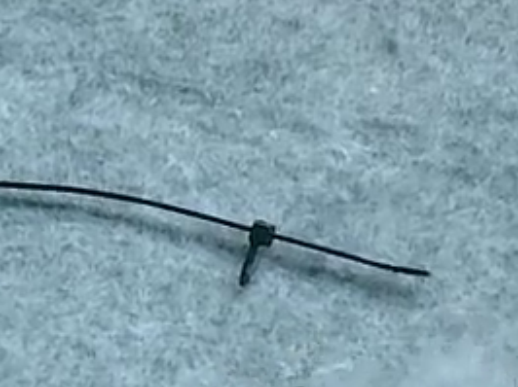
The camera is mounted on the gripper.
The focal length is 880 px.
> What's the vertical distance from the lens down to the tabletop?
approx. 170 millimetres
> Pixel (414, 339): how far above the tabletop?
approx. 0 millimetres
